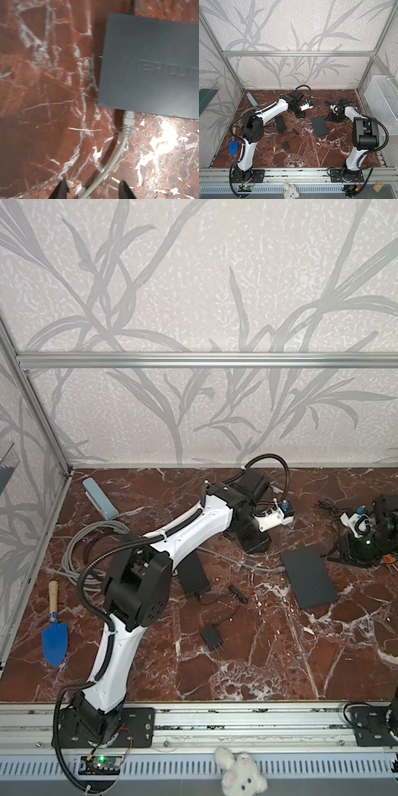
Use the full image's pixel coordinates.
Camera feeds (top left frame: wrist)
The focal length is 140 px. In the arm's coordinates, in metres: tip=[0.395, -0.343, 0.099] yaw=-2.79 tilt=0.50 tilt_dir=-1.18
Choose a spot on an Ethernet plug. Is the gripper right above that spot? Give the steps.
Ethernet plug: at (127, 124)
Going straight down, the gripper lands at: (92, 154)
Gap right in the picture ≈ 0.044 m
Gap up in the picture ≈ 0.037 m
Picture right, in the arm's axes = (cos(yaw), sin(yaw)) = (cos(-2.79), sin(-2.79)) = (-0.939, -0.344)
Picture up, in the arm's axes = (-sin(yaw), cos(yaw)) = (0.344, -0.939)
Move = gap right · picture right + gap up · picture up = 0.044 · (-0.939, -0.344) + 0.037 · (0.344, -0.939) = (-0.029, -0.050) m
Goal = tip + move = (0.395, -0.343) + (-0.029, -0.050) = (0.366, -0.393) m
Length of the move = √((-0.029)² + (-0.050)²) = 0.058 m
Lined up (within 0.02 m)? 0.058 ≥ 0.02, so no
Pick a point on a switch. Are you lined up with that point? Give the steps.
Switch: at (169, 68)
Going straight down, the gripper lands at: (92, 154)
Gap right in the picture ≈ 0.089 m
Gap up in the picture ≈ 0.097 m
Picture right, in the arm's axes = (cos(yaw), sin(yaw)) = (cos(-2.79), sin(-2.79)) = (-0.939, -0.344)
Picture up, in the arm's axes = (-sin(yaw), cos(yaw)) = (0.344, -0.939)
Move = gap right · picture right + gap up · picture up = 0.089 · (-0.939, -0.344) + 0.097 · (0.344, -0.939) = (-0.050, -0.122) m
Goal = tip + move = (0.395, -0.343) + (-0.050, -0.122) = (0.345, -0.465) m
Length of the move = √((-0.050)² + (-0.122)²) = 0.132 m
Lined up (within 0.02 m)? 0.132 ≥ 0.02, so no
